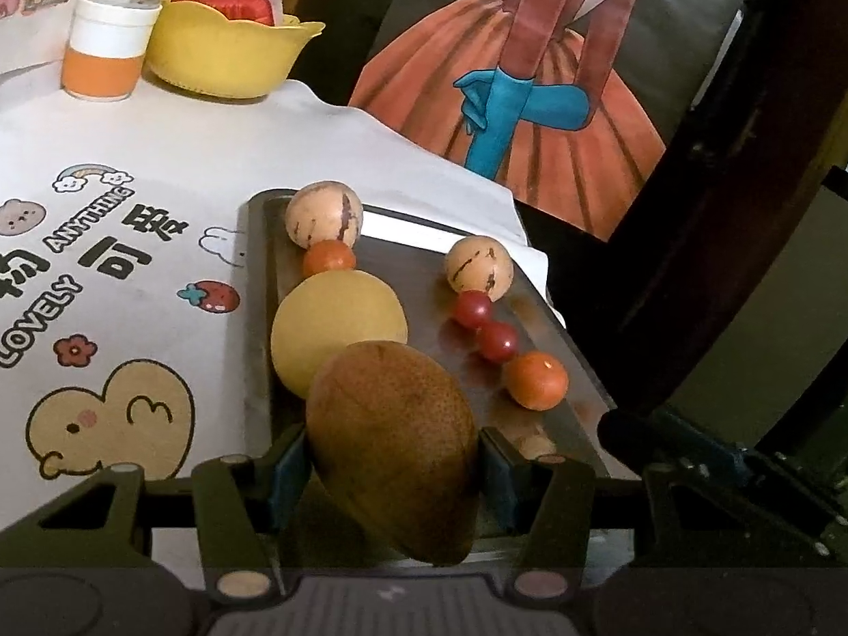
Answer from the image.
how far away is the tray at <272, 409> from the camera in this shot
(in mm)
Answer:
186 mm
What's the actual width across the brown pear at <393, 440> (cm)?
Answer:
4.6 cm
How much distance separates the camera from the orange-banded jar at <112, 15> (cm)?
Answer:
32.4 cm
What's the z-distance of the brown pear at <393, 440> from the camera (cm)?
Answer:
12.8 cm
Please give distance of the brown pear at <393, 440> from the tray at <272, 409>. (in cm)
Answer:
7.4 cm
